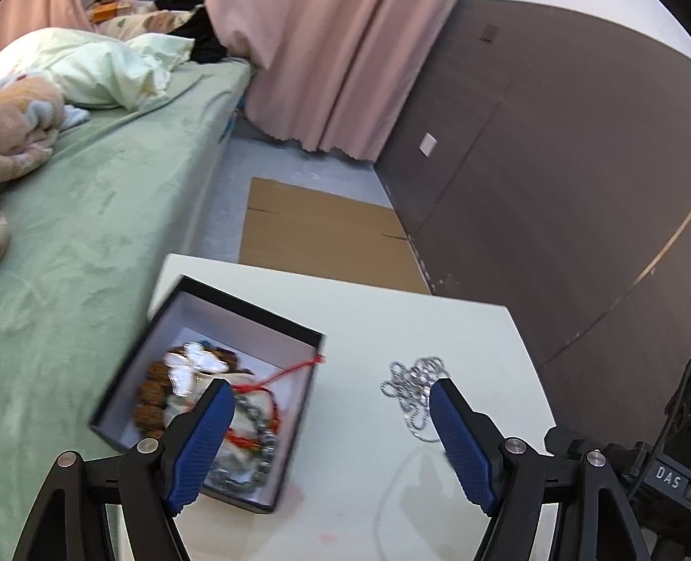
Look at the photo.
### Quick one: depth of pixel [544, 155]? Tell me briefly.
About 69.1 centimeters from the camera.

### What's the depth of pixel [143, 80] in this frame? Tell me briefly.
38.6 centimeters from the camera.

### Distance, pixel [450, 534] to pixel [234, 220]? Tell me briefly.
I'd say 103.3 centimeters.

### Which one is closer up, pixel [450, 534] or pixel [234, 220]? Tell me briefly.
The closer one is pixel [450, 534].

